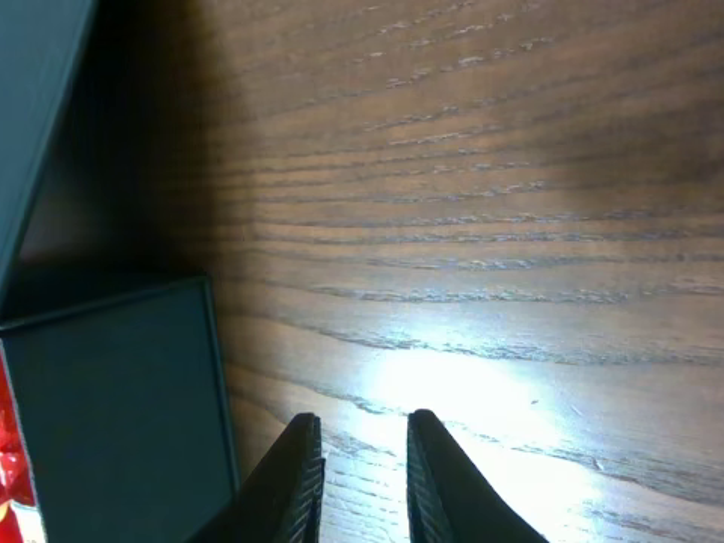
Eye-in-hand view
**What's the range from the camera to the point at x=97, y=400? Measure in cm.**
16.6 cm

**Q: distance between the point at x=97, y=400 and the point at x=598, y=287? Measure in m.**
0.162 m

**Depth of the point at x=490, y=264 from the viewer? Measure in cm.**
14.3 cm

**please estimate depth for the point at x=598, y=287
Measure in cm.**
13.0 cm

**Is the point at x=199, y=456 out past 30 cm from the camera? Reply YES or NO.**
NO

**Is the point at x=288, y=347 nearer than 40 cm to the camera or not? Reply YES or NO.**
YES

